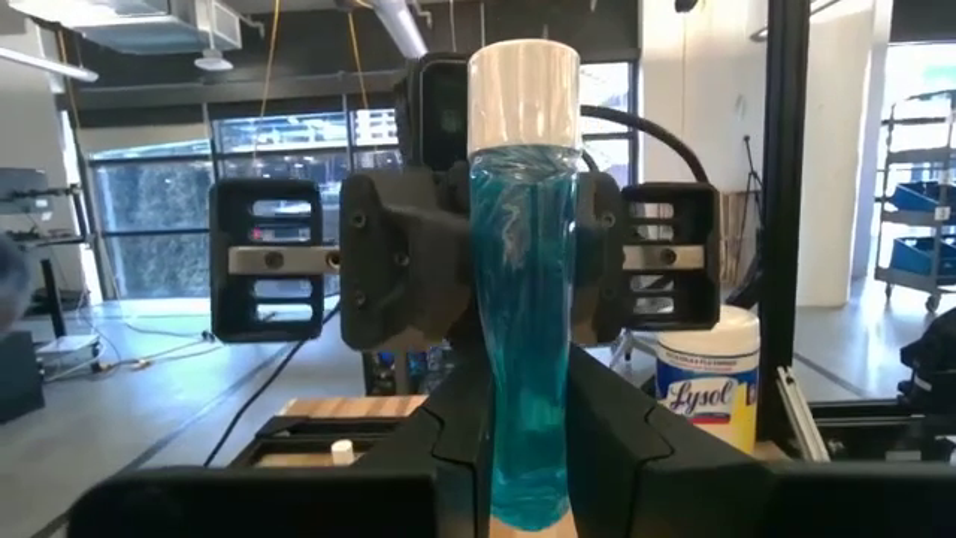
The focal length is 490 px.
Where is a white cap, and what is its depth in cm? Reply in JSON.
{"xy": [523, 69], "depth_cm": 9.0}
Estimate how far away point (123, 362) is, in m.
3.698
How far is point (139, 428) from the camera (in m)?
2.667
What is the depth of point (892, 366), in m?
2.875
